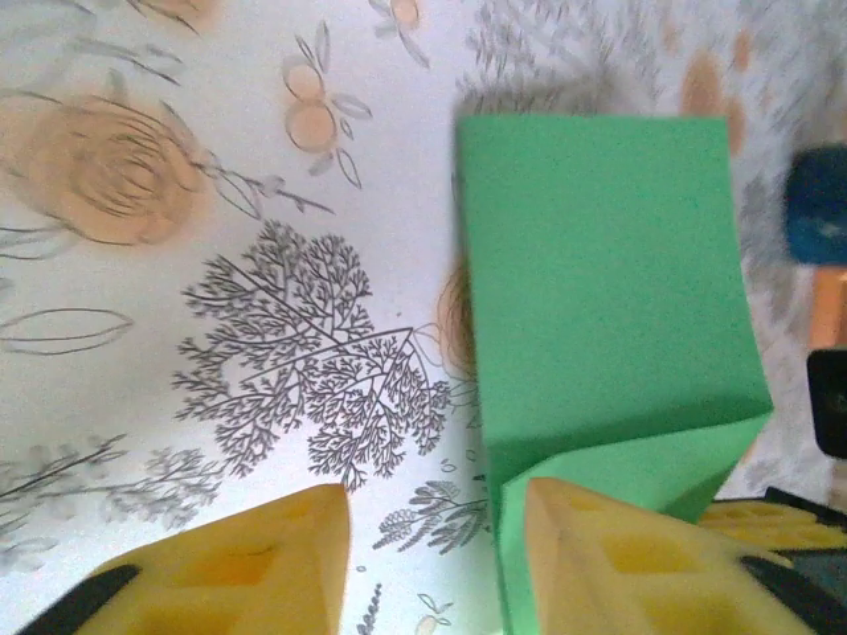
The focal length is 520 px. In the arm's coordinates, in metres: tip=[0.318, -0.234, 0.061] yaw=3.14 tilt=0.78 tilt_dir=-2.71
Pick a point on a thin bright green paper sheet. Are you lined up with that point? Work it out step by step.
Thin bright green paper sheet: at (625, 389)
Spot straight below the gripper: (307, 434)
Error right in the picture ≈ 0.086 m
Error up in the picture ≈ 0.002 m
Picture right, in the arm's axes = (cos(yaw), sin(yaw)) = (cos(3.14), sin(3.14)) = (-1.000, 0.002)
Picture up, in the arm's axes = (-sin(yaw), cos(yaw)) = (-0.002, -1.000)
Move = error right × picture right + error up × picture up = 0.086 × (-1.000, 0.002) + 0.002 × (-0.002, -1.000) = (-0.086, -0.002) m
New position = tip + move = (0.318, -0.234) + (-0.086, -0.002) = (0.232, -0.236) m
Distance to move = √((-0.086)² + (-0.002)²) = 0.086 m
Lined up (within 0.02 m)? 0.086 ≥ 0.02, so no
